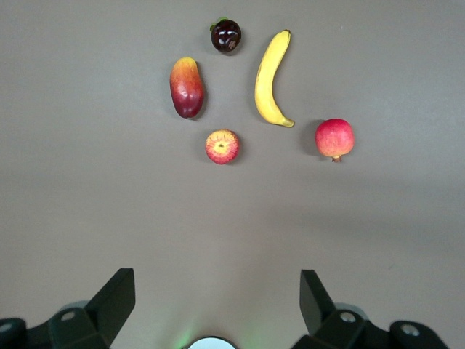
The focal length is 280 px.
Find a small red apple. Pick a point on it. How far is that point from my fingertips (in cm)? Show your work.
Where the fingertips would meet: pixel (217, 284), depth: about 16.4 cm
Small red apple: pixel (221, 145), depth: about 56.5 cm
Forward = object depth - fingertip depth = 56.5 - 16.4 = 40.1 cm
Right of the fingertips: about -1.5 cm
Down from the fingertips: about -12.7 cm
Straight-line distance = sqrt(forward^2 + right^2 + down^2) = sqrt(40.1^2 + (-1.5)^2 + (-12.7)^2) = 42.1 cm
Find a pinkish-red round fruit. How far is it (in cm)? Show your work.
Pixel: (335, 139)
Edges: (320, 152), (349, 123)
Span in the image = sqrt((349 - 320)^2 + (152 - 123)^2) = 41 px
Real span: about 7.7 cm
Depth = focal length * real span / span in the image = 280 * 7.7 / 41 = 52.6 cm
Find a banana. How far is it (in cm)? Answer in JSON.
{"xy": [269, 109], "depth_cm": 57.4}
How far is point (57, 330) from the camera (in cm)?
9.7
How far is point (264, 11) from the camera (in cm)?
57.4
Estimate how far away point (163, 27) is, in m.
0.594
